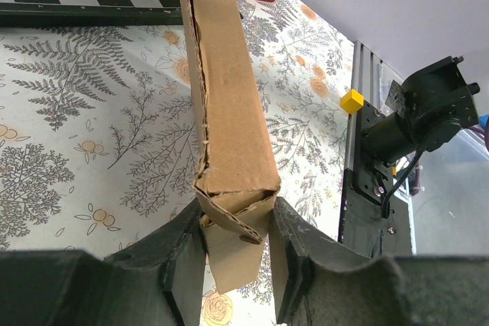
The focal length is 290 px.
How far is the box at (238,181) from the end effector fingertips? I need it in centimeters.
Roughly 4.0 centimeters
